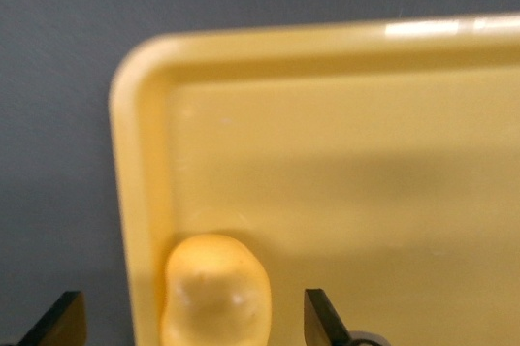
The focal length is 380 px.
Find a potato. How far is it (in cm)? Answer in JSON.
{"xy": [216, 310], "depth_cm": 20.0}
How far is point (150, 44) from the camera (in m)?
0.20
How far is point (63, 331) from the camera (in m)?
0.13
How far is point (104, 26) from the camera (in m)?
0.22
